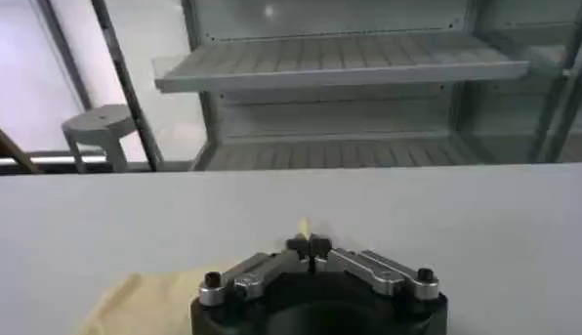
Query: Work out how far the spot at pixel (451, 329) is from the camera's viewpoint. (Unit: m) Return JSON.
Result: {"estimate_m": 0.162}
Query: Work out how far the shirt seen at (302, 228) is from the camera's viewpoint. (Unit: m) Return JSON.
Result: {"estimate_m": 0.234}
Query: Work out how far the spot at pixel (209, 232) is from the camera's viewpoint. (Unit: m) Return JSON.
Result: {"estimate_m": 0.240}
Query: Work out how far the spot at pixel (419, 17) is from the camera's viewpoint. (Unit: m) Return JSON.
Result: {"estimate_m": 1.034}
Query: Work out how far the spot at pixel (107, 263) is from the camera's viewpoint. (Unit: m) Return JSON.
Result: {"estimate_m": 0.222}
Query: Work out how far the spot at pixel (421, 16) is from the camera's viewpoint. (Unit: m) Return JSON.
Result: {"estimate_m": 1.031}
